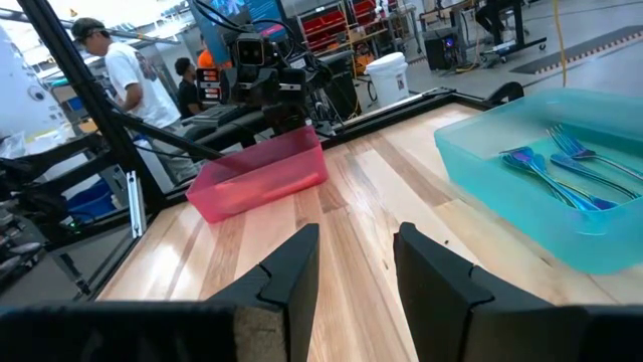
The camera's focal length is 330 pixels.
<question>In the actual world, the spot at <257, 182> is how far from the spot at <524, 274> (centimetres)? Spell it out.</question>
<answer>Forty-three centimetres.</answer>
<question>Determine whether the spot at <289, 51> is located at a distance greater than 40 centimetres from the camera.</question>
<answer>Yes.</answer>
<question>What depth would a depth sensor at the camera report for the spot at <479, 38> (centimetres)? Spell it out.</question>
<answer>Three hundred ninety centimetres.</answer>
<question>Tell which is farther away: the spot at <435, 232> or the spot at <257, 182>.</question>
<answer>The spot at <257, 182>.</answer>
